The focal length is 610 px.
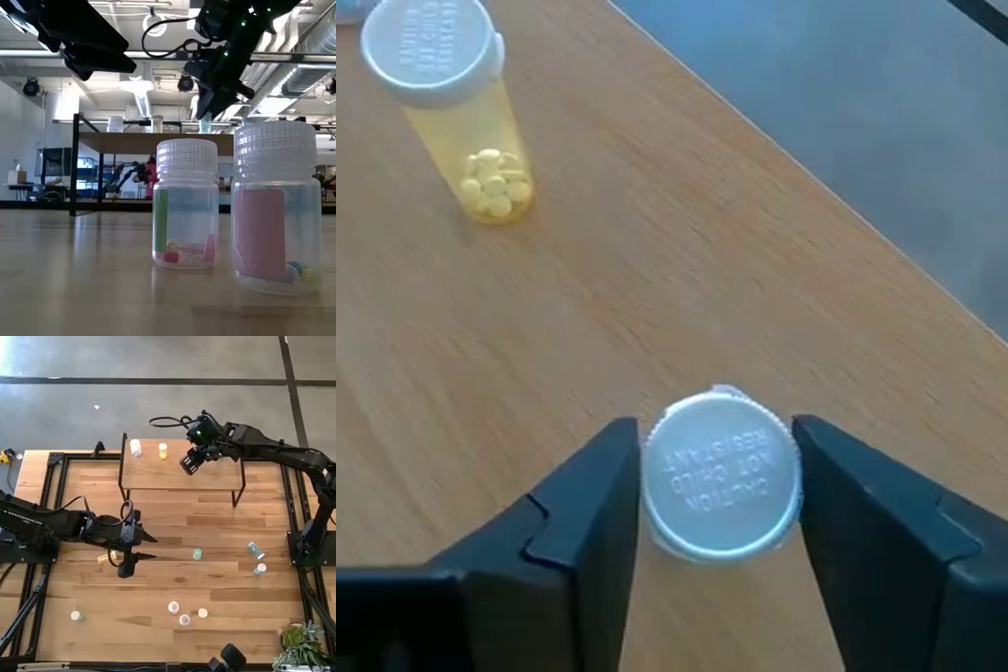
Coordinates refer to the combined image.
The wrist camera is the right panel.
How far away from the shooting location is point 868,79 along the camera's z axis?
1.437 metres

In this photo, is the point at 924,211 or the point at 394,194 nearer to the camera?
the point at 394,194

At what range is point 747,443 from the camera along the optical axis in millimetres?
98

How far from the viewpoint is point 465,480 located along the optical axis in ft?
0.517

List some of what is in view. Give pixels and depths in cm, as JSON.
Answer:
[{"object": "yellow bottle", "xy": [473, 131], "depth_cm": 14.4}, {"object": "white-capped bottle", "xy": [721, 479], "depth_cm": 9.6}]

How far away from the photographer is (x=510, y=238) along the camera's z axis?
0.180 meters

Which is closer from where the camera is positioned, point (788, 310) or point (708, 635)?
point (708, 635)

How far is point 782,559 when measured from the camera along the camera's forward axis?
0.523 ft

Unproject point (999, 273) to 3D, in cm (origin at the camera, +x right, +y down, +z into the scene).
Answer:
(70.3, -13.4, 129.6)

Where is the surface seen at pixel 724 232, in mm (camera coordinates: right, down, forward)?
(16, -32, 185)

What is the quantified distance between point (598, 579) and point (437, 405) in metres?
0.111

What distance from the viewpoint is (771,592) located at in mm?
157

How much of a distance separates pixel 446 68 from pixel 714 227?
9.0cm

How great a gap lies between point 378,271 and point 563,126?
0.072m

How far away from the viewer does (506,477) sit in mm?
159

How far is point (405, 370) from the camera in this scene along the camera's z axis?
0.548 ft

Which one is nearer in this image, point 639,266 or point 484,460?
point 484,460

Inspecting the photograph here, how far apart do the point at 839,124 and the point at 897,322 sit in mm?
1340
